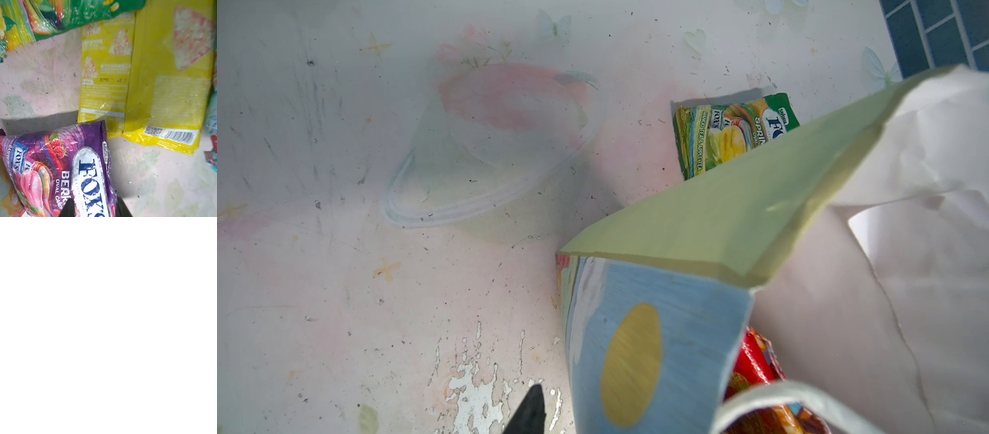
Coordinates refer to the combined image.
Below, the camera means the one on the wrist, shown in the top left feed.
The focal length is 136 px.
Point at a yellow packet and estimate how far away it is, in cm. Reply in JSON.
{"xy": [157, 94], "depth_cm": 11.8}
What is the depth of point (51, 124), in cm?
17.6
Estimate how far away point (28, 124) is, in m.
0.183
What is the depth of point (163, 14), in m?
0.106
